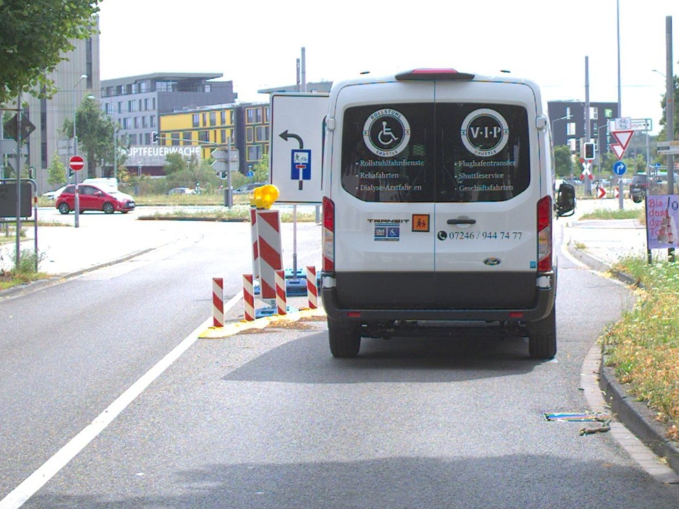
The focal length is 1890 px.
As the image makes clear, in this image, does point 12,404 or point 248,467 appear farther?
point 12,404

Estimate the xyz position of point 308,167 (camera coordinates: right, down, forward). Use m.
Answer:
(-0.45, -1.26, 27.42)

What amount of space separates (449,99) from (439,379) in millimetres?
2256

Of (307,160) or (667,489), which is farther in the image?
(307,160)

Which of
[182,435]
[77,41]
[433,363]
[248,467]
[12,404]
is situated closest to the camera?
[248,467]

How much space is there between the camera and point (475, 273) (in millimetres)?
15220

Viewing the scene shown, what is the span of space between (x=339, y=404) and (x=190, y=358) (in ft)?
12.3

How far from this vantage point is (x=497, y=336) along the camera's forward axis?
16301 millimetres

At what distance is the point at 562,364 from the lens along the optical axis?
16210 mm

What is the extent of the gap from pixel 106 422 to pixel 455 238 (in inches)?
159

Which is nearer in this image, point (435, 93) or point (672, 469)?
point (672, 469)

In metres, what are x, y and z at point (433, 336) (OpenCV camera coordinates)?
(0.82, 0.71, 16.37)

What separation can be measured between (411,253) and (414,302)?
1.28 ft

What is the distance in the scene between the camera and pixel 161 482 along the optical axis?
9771 millimetres

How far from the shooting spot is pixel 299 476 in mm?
10022

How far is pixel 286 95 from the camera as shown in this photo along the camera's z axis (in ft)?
88.5

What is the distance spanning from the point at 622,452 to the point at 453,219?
14.9ft

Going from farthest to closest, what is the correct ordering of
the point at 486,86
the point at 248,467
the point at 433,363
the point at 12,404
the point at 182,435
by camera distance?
1. the point at 433,363
2. the point at 486,86
3. the point at 12,404
4. the point at 182,435
5. the point at 248,467

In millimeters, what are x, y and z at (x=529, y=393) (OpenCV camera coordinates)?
(1422, 1036, 14171)

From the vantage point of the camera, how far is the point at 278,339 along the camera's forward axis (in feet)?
61.8

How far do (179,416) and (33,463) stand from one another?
2315 mm

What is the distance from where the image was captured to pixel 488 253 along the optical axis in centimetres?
1523

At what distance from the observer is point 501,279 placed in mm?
15168
